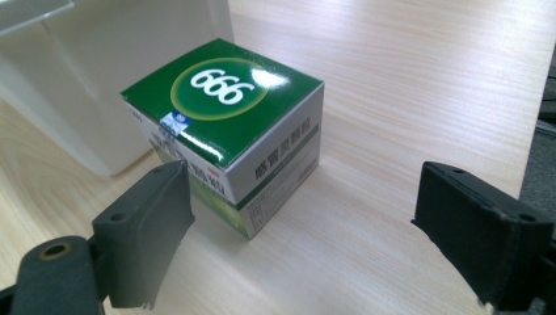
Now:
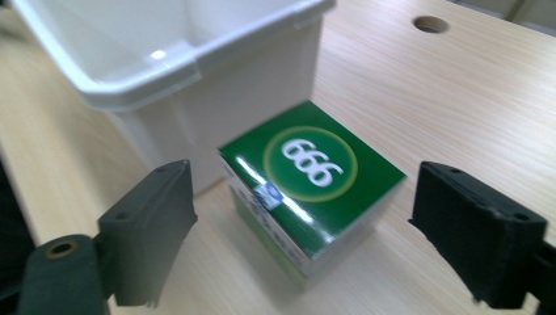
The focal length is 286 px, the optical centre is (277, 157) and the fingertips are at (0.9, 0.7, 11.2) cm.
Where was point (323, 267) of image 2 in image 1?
[259, 199]
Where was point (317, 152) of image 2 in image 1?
[228, 77]
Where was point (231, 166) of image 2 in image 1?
[136, 107]
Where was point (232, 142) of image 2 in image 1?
[136, 83]
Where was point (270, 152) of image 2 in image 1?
[178, 86]
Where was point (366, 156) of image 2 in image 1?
[278, 72]
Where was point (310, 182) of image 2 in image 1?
[220, 103]
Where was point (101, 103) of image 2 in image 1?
out of view
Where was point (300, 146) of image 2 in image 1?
[210, 75]
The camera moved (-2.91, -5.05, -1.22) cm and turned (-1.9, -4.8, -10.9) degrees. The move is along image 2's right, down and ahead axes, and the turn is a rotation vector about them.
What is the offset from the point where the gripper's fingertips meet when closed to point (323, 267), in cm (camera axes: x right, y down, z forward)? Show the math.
In image 1: (259, 199)
Lens distortion: small
Without the rotation = (259, 199) rotated by (1.9, 4.8, 10.9) degrees = (276, 187)
Shift in y = 187 - 267 = -80 px
Pixels from centre = 187 - 157 = 30 px
Depth = (focal length * move down - pixels from centre * move ahead) / shift = (286 * (-5.05) - 30 * (-1.22)) / (-80) = (-1444.3 - (-36.6)) / (-80) = -1407.7 / (-80) = 17.6 cm
Right of the camera = (x - centre x) * depth / focal length = (323 - 277) * 17.6 / 286 = 2.8 cm
Down from the camera = (y - centre y) * depth / focal length = (267 - 157) * 17.6 / 286 = 6.8 cm
From the fingertips = (right, down, depth) - fingertips = (2.8, 6.8, 17.6) - (0.9, 0.7, 11.2) = (1.9, 6.1, 6.4) cm
If I closed now, would that point be between the fingertips? no
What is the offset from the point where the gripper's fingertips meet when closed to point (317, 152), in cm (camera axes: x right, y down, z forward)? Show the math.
In image 1: (228, 77)
Lens distortion: small
Without the rotation = (228, 77) rotated by (1.9, 4.8, 10.9) degrees = (269, 62)
Shift in y = 62 - 152 = -90 px
Pixels from centre = 62 - 157 = -95 px
Depth = (focal length * move down - pixels from centre * move ahead) / shift = (286 * (-5.05) - (-95) * (-1.22)) / (-90) = (-1444.3 - 115.9) / (-90) = -1560.2 / (-90) = 17.3 cm
Right of the camera = (x - centre x) * depth / focal length = (317 - 277) * 17.3 / 286 = 2.4 cm
Down from the camera = (y - centre y) * depth / focal length = (152 - 157) * 17.3 / 286 = -0.3 cm
From the fingertips = (right, down, depth) - fingertips = (2.4, -0.3, 17.3) - (0.9, 0.7, 11.2) = (1.5, -1.0, 6.1) cm
If I closed now, would that point be between the fingertips? no
